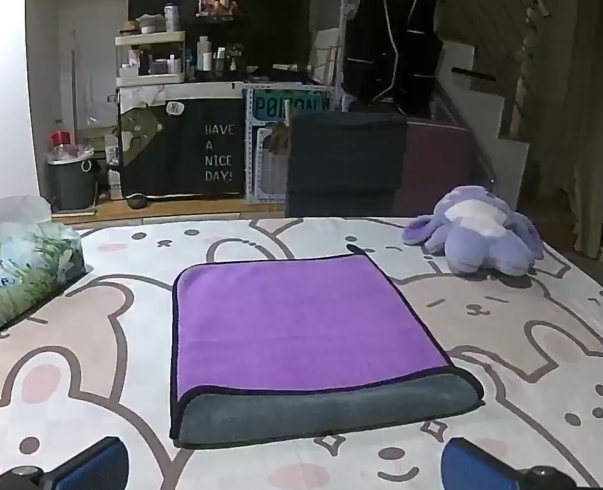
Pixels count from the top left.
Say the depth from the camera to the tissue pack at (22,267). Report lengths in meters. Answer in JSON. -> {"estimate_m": 0.525}
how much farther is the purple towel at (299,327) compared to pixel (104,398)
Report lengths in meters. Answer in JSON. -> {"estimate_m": 0.127}
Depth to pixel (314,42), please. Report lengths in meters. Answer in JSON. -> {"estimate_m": 2.518}
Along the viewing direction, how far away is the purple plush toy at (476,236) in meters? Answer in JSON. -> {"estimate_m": 0.704}
